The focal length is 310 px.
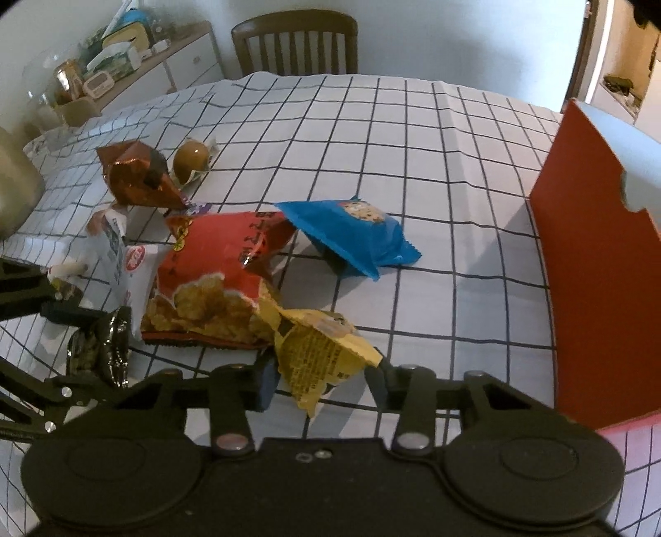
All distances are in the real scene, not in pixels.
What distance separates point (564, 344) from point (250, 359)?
0.202 m

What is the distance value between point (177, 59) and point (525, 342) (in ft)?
3.412

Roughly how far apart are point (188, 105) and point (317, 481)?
1.666 ft

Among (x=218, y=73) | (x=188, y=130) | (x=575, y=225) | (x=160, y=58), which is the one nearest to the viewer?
(x=575, y=225)

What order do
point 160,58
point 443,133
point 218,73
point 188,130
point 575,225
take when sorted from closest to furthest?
point 575,225, point 443,133, point 188,130, point 160,58, point 218,73

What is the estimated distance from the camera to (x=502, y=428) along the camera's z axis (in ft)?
0.183

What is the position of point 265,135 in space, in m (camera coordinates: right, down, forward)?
(-0.067, -0.164, 0.309)

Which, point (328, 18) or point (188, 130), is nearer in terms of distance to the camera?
point (188, 130)

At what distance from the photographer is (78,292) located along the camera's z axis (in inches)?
8.44

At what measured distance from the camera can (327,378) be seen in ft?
0.416

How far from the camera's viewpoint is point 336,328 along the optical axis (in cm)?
13.0

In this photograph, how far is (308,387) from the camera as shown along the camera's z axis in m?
0.133

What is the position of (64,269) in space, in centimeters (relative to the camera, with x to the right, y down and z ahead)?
(-27.5, -1.4, 23.8)

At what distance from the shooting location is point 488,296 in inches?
7.41

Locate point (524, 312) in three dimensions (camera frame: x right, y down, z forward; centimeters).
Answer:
(13.6, 2.0, 17.9)

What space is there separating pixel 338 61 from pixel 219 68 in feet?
1.488

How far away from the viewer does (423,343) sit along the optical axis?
0.584ft

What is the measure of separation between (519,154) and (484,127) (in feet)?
0.184

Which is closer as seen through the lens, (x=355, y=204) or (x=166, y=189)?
(x=355, y=204)

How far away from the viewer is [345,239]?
6.36 inches

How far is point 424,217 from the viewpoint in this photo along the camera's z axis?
0.227 m

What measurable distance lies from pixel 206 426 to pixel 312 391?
8.0cm

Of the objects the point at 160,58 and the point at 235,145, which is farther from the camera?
the point at 160,58
